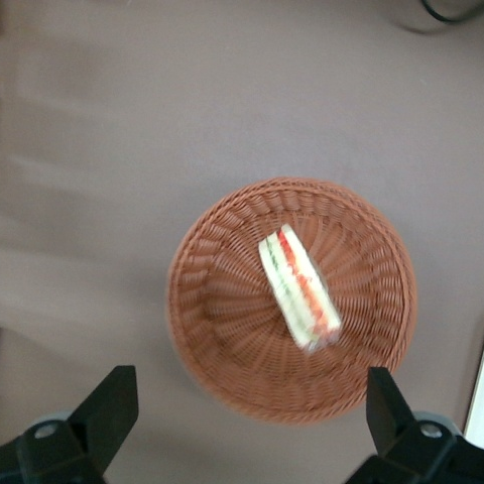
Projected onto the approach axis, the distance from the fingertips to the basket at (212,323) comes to 32.5cm.
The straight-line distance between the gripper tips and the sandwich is 24.5cm.
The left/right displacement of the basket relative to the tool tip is 7.8cm to the left.
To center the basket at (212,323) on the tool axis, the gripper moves 7.8cm to the left and 10.0cm down.
